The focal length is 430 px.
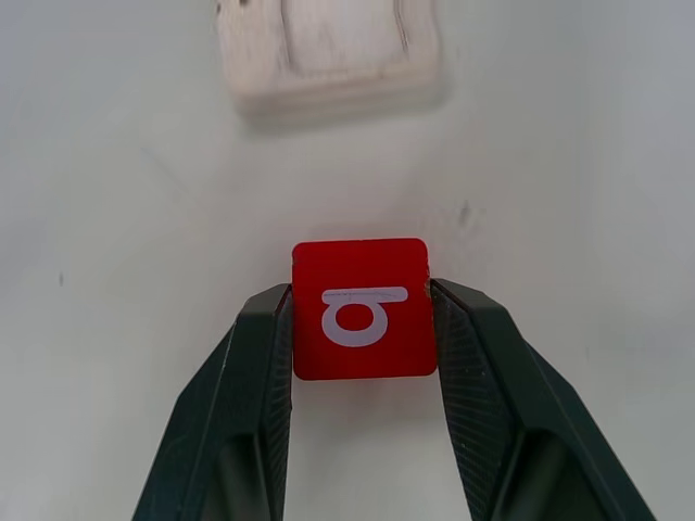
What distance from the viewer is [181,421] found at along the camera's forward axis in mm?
62

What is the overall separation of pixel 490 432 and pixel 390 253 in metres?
0.04

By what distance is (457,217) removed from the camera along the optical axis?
0.365 ft

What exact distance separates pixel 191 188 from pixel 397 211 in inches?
2.12

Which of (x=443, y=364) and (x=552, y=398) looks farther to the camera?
(x=443, y=364)

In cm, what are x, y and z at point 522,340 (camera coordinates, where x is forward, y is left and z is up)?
(6.9, -2.9, -1.3)

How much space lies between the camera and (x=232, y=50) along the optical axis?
0.10 metres

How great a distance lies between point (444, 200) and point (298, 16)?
0.193 ft

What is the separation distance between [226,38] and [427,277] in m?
0.08

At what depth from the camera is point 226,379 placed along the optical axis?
0.07 metres

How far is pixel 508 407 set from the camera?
60 mm

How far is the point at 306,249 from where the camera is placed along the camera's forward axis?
3.92 inches

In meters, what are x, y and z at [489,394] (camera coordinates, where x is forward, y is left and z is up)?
(0.065, -0.022, -0.021)

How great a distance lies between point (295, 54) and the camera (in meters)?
0.10

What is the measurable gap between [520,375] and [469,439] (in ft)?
0.06

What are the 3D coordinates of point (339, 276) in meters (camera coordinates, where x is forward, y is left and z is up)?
(0.097, 0.001, -0.004)

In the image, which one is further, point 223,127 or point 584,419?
point 223,127

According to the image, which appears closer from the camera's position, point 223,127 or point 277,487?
point 277,487

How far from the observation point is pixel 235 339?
72mm

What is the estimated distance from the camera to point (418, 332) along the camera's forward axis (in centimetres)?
9.5

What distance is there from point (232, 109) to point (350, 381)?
0.08 meters
